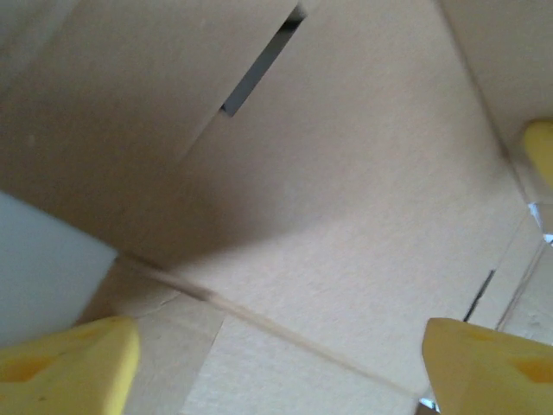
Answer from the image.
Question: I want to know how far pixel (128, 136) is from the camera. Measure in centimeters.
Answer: Around 8.6 centimeters.

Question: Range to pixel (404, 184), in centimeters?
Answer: Around 15.6 centimeters.

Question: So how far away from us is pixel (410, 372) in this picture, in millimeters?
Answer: Around 193 millimeters.

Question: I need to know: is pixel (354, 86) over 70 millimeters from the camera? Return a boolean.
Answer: True

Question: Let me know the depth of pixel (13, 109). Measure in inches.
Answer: Around 2.9 inches.

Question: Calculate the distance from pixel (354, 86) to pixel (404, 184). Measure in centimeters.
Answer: Around 5.5 centimeters.

